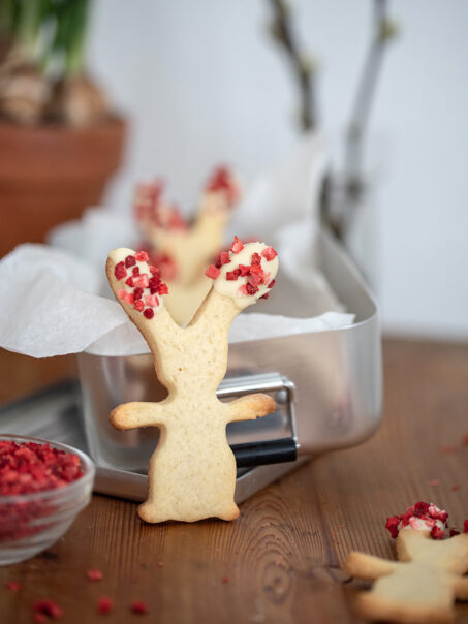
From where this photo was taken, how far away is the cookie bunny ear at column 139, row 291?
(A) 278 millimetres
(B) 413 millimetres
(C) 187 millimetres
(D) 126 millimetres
B
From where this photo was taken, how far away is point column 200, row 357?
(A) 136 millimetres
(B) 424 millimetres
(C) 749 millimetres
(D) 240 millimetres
B
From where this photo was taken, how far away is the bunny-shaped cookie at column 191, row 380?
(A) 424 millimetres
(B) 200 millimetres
A
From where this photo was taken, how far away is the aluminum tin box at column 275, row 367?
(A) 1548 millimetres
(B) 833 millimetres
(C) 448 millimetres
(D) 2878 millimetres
C
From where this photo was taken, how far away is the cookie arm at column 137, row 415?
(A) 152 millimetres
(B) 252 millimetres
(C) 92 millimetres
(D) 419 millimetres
D
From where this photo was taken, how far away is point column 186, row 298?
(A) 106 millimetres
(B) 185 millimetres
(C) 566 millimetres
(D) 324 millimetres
C
